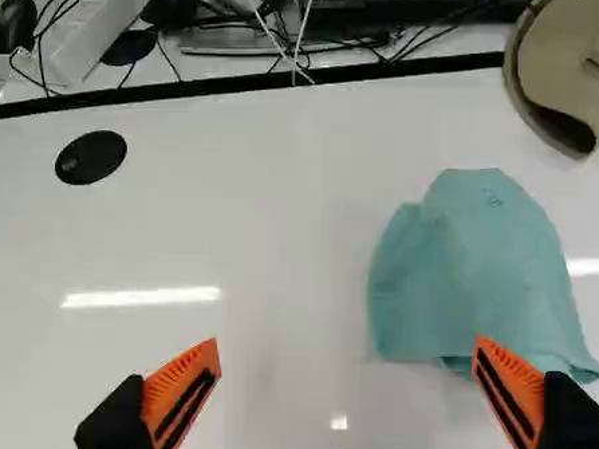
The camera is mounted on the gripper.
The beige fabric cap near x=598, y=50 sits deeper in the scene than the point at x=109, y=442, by 10.7 in.
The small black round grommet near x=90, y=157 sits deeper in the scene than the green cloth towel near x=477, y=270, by 8.3 in.
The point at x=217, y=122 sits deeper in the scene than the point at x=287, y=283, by 5.4 in.
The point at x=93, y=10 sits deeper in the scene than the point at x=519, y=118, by 5.8 in.
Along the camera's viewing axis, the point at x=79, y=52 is 20.1 in out.
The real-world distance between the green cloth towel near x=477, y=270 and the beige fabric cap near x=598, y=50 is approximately 14.6 in.
